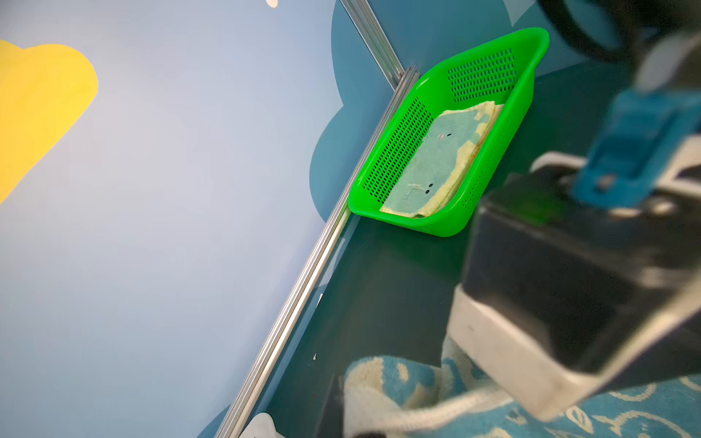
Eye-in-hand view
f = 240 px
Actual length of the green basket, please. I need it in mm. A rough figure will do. 354
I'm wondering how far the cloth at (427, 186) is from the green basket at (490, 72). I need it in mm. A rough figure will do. 229
